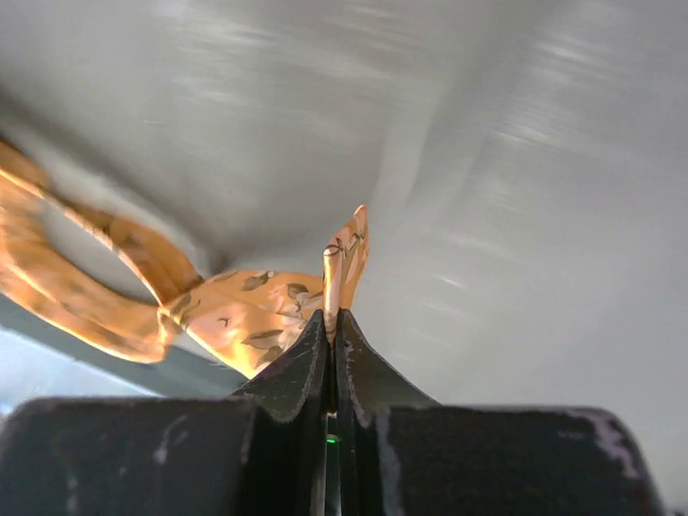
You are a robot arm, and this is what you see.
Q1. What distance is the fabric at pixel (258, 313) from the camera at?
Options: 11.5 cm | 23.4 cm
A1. 23.4 cm

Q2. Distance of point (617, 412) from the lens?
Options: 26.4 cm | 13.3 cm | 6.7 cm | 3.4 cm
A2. 26.4 cm

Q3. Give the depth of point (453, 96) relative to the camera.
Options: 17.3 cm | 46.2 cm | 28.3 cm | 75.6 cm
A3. 17.3 cm

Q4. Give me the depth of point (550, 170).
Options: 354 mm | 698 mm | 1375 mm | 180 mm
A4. 180 mm

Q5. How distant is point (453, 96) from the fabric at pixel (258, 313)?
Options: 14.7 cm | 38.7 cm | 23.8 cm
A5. 14.7 cm

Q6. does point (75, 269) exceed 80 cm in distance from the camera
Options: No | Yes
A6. No

